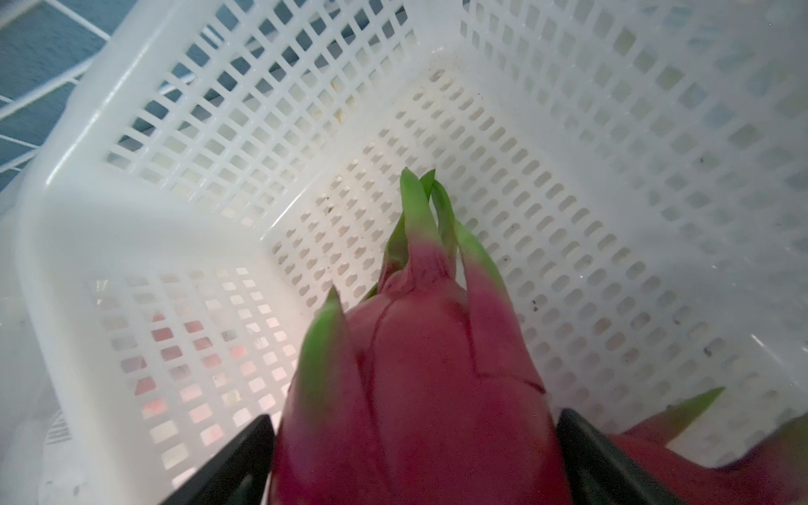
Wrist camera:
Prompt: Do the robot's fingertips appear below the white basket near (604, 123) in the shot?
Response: yes

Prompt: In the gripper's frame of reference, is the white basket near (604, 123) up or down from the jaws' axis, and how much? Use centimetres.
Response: 8.2 cm up

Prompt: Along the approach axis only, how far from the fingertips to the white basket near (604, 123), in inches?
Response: 3.6 in

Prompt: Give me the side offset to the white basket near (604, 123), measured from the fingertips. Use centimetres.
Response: 9.6 cm to the right

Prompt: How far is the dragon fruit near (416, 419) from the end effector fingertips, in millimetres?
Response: 28 mm

